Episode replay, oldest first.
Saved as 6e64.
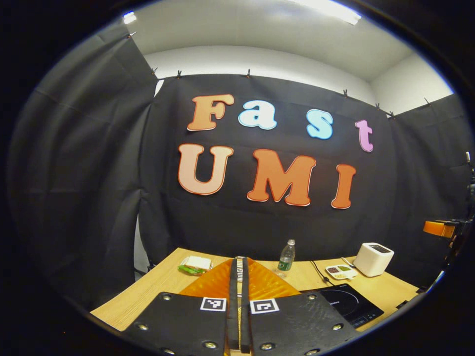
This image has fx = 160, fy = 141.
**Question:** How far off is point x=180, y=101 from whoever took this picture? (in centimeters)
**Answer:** That's 94.1 cm.

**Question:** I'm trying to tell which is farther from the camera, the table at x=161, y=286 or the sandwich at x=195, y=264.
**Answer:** The sandwich is further.

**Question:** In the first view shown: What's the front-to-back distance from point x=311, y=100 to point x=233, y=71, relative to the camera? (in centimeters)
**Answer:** Around 15.1 cm deeper.

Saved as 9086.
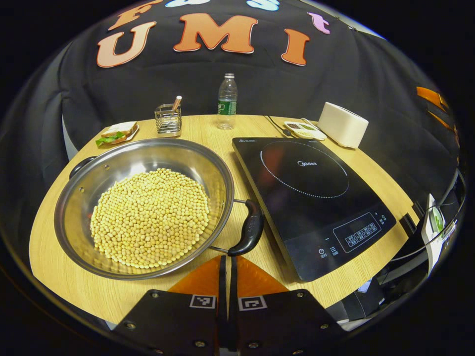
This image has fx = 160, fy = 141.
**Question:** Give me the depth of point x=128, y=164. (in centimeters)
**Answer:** Roughly 26.0 cm.

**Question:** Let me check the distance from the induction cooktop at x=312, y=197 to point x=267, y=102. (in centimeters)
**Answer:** roughly 68.4 cm

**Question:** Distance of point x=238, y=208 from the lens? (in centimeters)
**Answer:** I'd estimate 26.7 cm.

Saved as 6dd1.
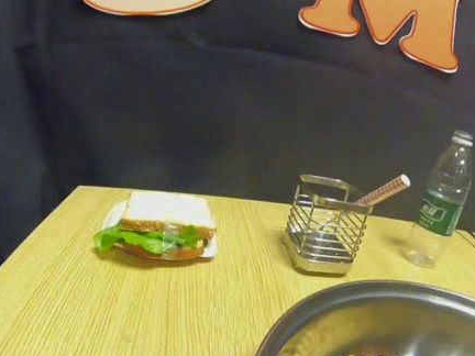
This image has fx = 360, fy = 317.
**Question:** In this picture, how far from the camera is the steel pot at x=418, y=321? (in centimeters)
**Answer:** It's about 23.5 cm away.

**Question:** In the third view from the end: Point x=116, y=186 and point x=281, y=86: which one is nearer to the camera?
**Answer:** Point x=116, y=186 is nearer the lens.

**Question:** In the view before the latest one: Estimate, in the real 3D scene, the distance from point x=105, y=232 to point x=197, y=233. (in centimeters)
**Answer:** I get 14.9 cm.

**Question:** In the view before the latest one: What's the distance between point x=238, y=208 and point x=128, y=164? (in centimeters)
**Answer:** Around 23.6 cm, point to point.

